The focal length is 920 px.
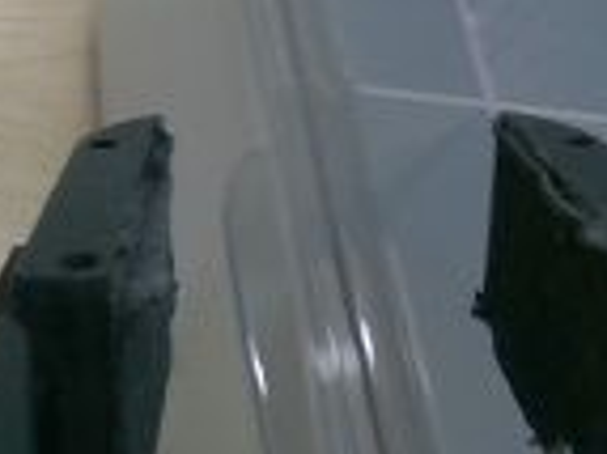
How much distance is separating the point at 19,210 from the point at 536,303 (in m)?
0.12

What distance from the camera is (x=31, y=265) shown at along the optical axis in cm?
7.7

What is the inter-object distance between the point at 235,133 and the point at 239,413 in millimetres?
38

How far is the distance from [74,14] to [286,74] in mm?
113

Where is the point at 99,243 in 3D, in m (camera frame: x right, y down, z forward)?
(-0.018, 0.001, 0.080)

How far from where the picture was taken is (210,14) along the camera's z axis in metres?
0.14

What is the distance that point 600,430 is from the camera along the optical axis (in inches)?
3.11

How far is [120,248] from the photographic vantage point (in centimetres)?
8.2

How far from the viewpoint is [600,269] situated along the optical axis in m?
0.08

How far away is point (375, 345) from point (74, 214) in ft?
0.10

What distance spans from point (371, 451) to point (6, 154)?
114mm

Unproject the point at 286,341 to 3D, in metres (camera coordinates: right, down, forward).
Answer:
(-0.002, 0.011, 0.096)

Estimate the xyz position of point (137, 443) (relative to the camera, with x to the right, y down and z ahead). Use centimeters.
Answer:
(-1.5, 1.9, 8.6)

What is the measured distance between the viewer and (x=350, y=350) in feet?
0.30

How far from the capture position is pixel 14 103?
189mm

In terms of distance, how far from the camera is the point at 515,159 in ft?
0.30

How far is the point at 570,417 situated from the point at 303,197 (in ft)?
0.11

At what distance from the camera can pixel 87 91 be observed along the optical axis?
199 millimetres
